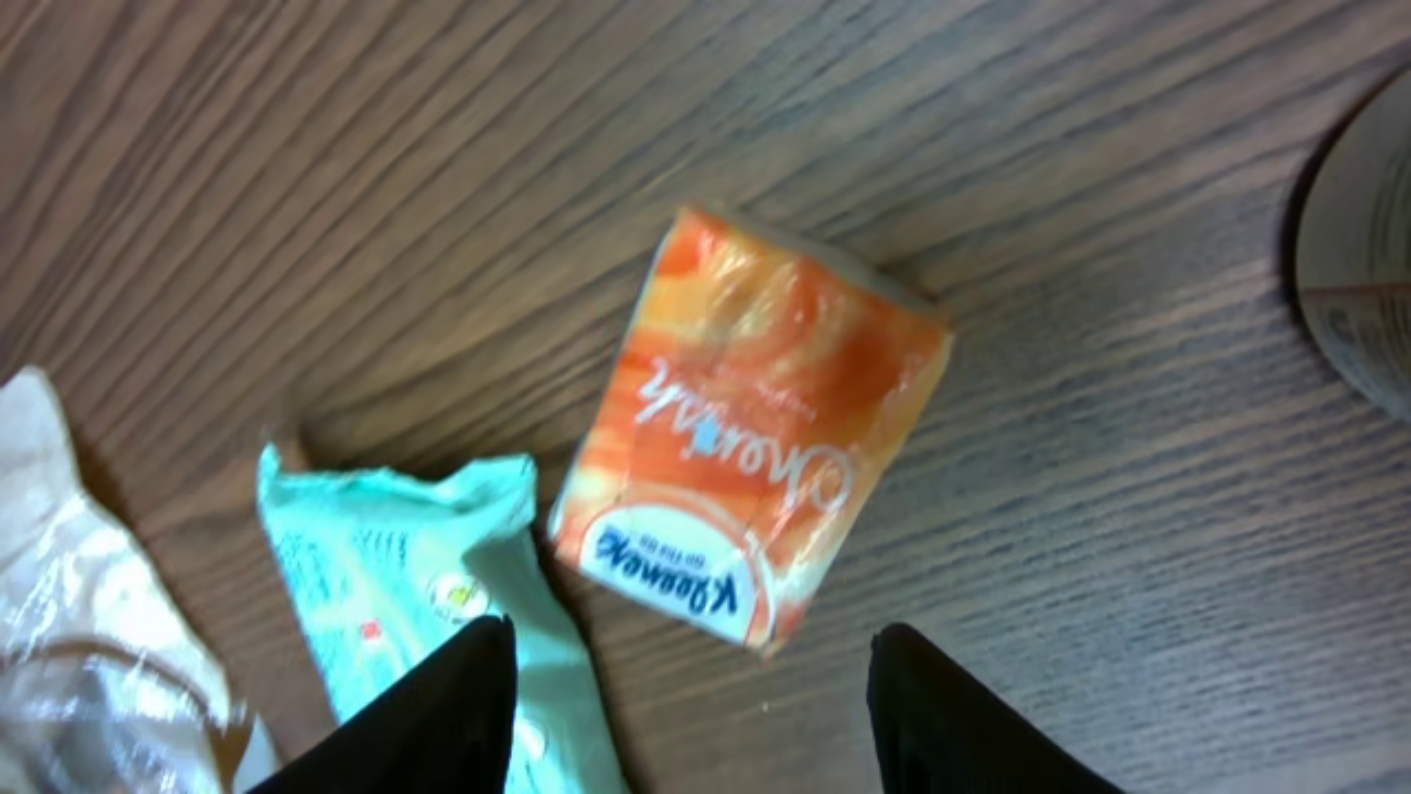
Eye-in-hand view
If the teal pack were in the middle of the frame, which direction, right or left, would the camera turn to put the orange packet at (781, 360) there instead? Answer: right
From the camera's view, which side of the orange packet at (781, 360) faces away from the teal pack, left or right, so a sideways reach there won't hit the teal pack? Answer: right
